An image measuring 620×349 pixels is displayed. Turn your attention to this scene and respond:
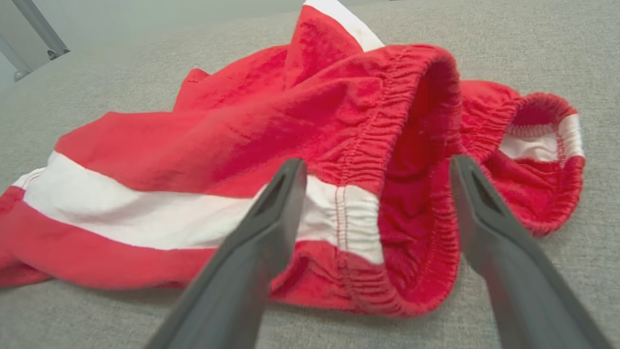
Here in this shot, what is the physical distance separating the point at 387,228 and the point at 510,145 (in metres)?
0.077

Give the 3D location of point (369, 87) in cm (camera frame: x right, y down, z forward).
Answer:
(2.4, -3.5, 14.1)

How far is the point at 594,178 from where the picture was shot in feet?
0.507

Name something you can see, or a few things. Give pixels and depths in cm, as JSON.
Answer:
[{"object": "elastic waistband", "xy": [401, 183], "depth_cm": 16.4}]

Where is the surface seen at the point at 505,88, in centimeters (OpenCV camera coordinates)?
(10.1, -4.4, 17.1)

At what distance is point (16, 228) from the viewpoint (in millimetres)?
232

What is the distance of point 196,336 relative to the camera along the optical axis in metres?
0.064

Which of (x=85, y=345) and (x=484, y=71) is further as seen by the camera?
(x=484, y=71)

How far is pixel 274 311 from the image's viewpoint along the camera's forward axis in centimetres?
17.2

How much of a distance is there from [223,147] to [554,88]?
0.197 metres

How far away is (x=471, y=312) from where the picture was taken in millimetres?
142

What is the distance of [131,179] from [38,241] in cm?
7.0

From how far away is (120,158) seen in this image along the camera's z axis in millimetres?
234

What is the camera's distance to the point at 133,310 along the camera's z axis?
0.201 m

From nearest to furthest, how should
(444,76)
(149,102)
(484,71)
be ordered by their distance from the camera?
(444,76) → (484,71) → (149,102)

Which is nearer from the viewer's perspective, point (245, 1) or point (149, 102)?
point (149, 102)

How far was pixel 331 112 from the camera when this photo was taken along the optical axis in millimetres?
156

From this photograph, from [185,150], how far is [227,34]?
29.0 cm
